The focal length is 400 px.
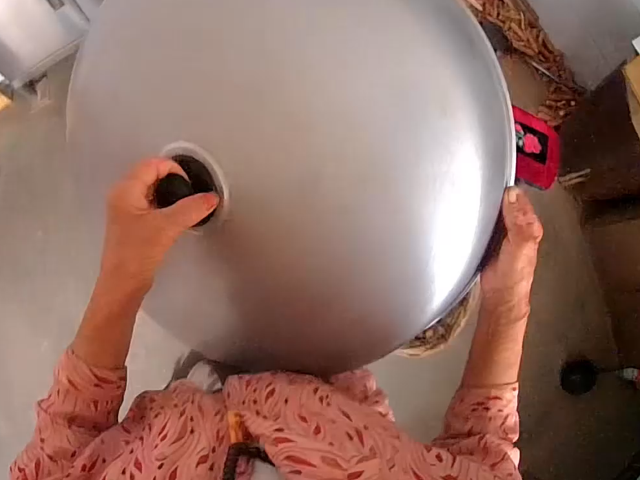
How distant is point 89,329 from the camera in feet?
0.889

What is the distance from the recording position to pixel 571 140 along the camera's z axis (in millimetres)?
1360

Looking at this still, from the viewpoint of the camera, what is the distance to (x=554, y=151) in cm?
117.6

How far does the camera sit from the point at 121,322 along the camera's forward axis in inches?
11.17

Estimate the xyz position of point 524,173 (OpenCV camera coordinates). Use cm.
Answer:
(67.5, -19.6, 116.1)

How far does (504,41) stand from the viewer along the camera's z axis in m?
1.431

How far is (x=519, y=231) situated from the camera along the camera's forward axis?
1.159ft

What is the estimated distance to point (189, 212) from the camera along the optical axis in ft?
0.985

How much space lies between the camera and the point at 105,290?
0.270 metres

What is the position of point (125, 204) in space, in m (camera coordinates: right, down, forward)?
(-0.147, -0.026, 0.276)

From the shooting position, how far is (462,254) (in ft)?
1.123

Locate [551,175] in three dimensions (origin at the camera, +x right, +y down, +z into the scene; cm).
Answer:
(79.8, -19.2, 117.6)
